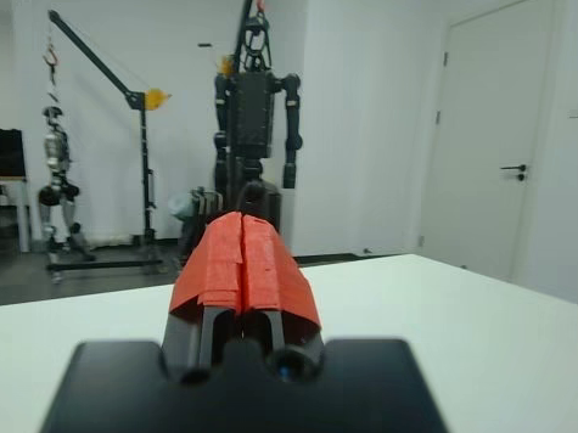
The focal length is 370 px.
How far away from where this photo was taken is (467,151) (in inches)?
123.93

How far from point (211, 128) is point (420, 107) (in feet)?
6.123

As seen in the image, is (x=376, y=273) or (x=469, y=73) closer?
(x=376, y=273)

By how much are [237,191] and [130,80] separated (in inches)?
66.12

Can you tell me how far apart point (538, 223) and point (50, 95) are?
146.34 inches

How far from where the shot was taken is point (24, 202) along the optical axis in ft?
9.794

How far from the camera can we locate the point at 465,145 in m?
3.163

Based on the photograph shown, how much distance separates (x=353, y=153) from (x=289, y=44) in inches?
41.14

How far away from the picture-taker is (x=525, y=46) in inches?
107.98

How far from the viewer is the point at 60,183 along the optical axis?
8.766 feet

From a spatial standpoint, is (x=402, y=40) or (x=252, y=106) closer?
(x=252, y=106)

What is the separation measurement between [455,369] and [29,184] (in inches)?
134.41

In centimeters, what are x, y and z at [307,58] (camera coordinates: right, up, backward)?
(13.1, 123.4, -310.4)

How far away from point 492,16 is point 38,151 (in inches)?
142.40

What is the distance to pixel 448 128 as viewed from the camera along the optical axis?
334.1 cm

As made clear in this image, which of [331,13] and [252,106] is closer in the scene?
[252,106]

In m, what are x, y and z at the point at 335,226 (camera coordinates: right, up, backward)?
(0.407, -0.098, -3.363)

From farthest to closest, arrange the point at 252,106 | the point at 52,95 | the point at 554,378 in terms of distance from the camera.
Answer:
the point at 52,95 > the point at 252,106 > the point at 554,378

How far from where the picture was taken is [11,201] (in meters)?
3.123

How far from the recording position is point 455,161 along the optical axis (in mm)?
3252

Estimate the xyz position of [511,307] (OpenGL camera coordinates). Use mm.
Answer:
(398, -165, -697)

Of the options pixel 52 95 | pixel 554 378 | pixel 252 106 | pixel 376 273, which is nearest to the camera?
pixel 554 378

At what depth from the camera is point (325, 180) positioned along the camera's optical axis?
3.285 m
